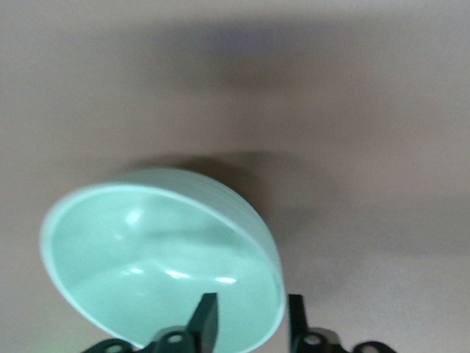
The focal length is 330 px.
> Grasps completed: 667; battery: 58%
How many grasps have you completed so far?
I've completed 667 grasps so far.
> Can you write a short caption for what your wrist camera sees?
A mint-green bowl tilted at a robot's black gripper, above a plain pale surface.
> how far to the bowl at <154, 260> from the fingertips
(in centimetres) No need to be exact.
around 10 cm
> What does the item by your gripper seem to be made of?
It looks like it's made of smooth, shiny plastic or glazed ceramic.
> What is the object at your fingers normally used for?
It's normally used for holding or serving food.
